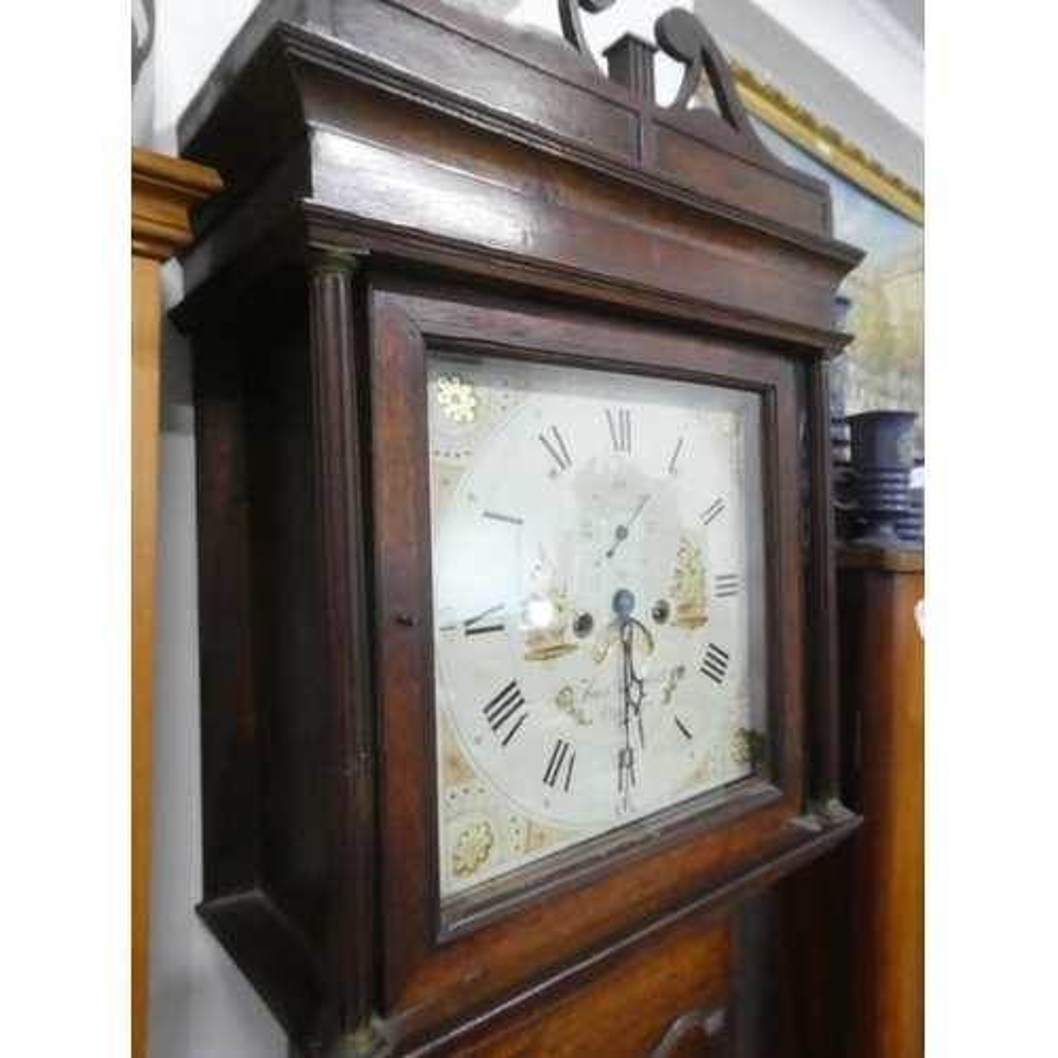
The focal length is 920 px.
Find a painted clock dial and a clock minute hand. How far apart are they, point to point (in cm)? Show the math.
Painted clock dial: at (587, 602), depth ≈ 60.3 cm
Clock minute hand: at (629, 665), depth ≈ 62.7 cm
Difference across the image ≈ 5.5 cm
Depth difference = 62.7 − 60.3 = 2.4 cm
Distance = √(difference across the image² + depth difference²) = √(5.5² + 2.4²) = 6.0 cm
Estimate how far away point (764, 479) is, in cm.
69.7
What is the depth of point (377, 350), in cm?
49.3
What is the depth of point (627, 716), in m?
0.628
